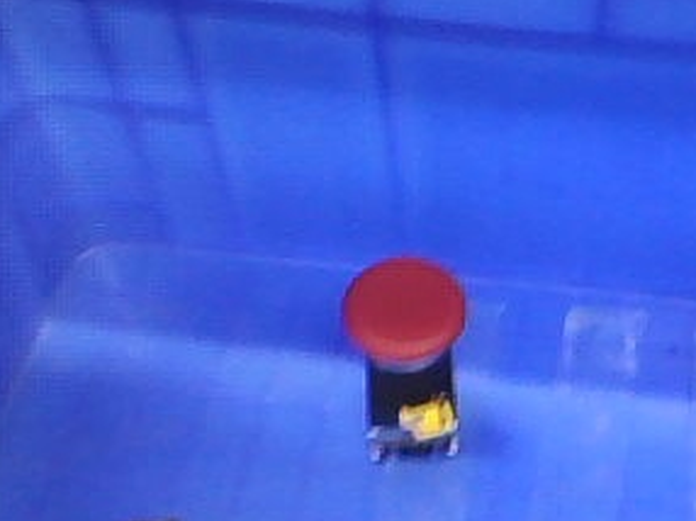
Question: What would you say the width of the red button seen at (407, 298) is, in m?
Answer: 0.035

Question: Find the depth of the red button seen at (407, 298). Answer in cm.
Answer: 36.8

